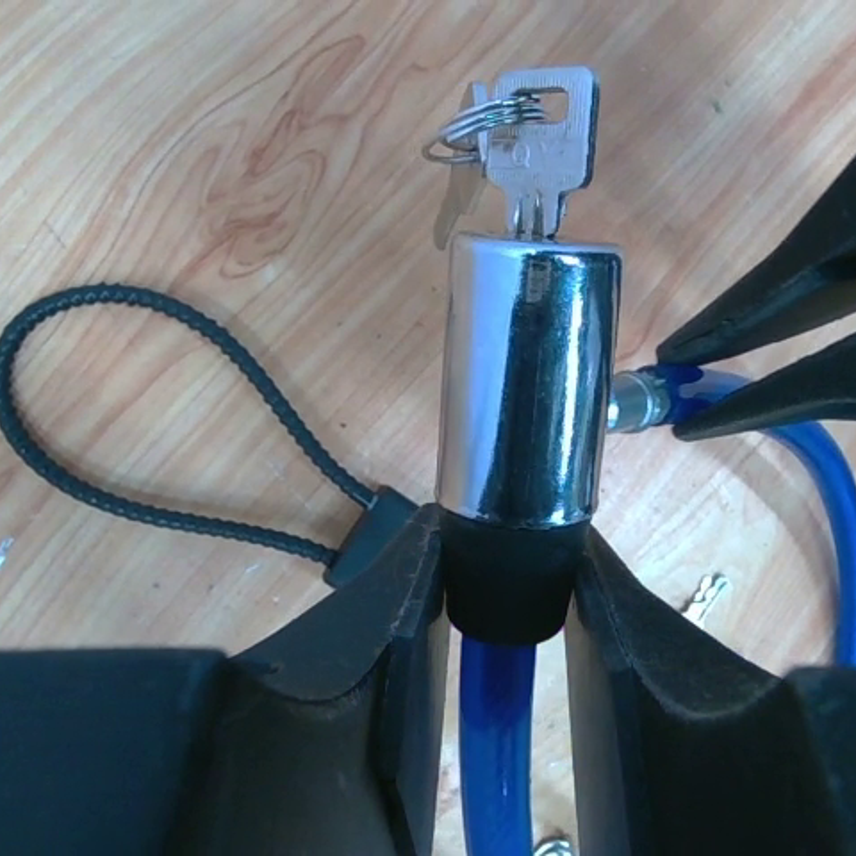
How far is the key @ (541, 159) located from the chrome cylinder @ (530, 343) (cm)? -> The straight-line distance between the key @ (541, 159) and the chrome cylinder @ (530, 343) is 2.7 centimetres.
In the real world, how long is the chrome cylinder @ (530, 343) (cm)? -> Measured along its longest side, the chrome cylinder @ (530, 343) is about 3.9 centimetres.
What's the chrome cylinder @ (530, 343)'s width (cm)? -> The estimated width of the chrome cylinder @ (530, 343) is 2.3 centimetres.
How far off is the chrome cylinder @ (530, 343) from whoever took this picture (cm)? -> From the viewpoint of this photo, the chrome cylinder @ (530, 343) is 10.2 centimetres away.
what depth is the key @ (541, 159) at
[cm] -> The key @ (541, 159) lies at roughly 10.7 centimetres from the camera.
